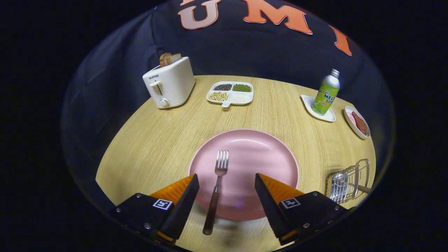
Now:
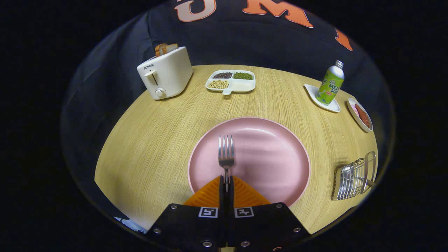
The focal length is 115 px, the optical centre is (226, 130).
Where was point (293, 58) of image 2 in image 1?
[292, 69]
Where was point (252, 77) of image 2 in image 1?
[251, 90]
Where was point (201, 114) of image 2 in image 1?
[201, 124]
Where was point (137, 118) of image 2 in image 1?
[142, 125]
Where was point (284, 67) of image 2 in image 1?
[283, 77]
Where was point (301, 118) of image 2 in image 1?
[295, 129]
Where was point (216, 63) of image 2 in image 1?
[217, 73]
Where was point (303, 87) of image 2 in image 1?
[299, 98]
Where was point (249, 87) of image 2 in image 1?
[246, 99]
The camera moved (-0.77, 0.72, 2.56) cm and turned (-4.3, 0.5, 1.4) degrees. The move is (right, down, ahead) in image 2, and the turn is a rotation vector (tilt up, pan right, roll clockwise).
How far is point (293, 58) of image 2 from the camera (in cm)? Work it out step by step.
Same point in image 1: (292, 69)
Lens distortion: too large to triangulate
Depth by eye ≈ 38.7 cm
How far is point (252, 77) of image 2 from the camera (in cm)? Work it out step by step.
Same point in image 1: (251, 90)
Lens distortion: too large to triangulate
Depth by eye ≈ 34.6 cm
